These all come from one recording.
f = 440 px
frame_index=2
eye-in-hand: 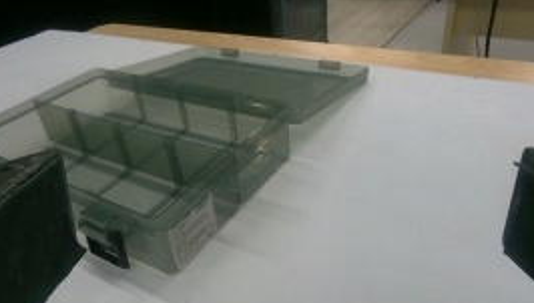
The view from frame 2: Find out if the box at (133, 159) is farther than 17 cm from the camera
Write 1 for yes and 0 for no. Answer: 1
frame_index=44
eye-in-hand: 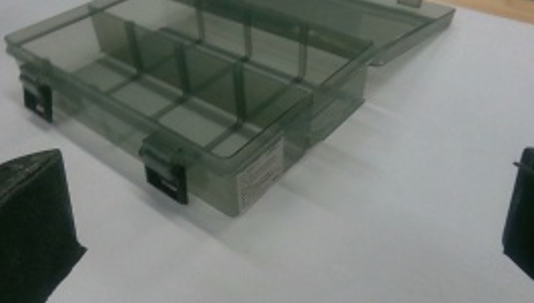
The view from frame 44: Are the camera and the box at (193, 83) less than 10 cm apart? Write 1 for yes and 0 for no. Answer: 0
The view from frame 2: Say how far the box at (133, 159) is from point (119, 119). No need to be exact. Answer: 10 cm.
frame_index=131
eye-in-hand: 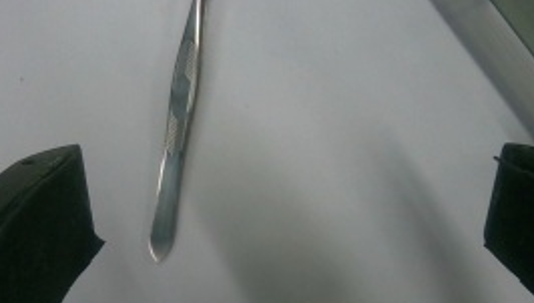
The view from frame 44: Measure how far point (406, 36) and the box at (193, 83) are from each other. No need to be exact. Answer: 15 cm.
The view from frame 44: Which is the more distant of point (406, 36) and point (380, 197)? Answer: Point (406, 36).
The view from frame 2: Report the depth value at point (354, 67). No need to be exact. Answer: 41 cm.
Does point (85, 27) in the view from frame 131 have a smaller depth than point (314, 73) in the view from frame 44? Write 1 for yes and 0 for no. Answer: 1
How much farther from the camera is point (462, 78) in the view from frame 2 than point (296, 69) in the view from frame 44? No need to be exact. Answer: 8 cm.
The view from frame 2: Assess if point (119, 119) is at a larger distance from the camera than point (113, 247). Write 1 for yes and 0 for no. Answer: 1
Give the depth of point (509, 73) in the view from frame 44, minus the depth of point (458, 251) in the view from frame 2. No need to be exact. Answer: 9 cm.
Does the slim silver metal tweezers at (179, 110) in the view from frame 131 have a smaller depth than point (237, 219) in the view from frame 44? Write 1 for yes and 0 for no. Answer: 1
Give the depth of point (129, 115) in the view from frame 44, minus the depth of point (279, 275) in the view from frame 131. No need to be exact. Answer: 9 cm.
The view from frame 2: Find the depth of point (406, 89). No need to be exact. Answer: 38 cm.
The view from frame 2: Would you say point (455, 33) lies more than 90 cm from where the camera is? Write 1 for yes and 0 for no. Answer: 1
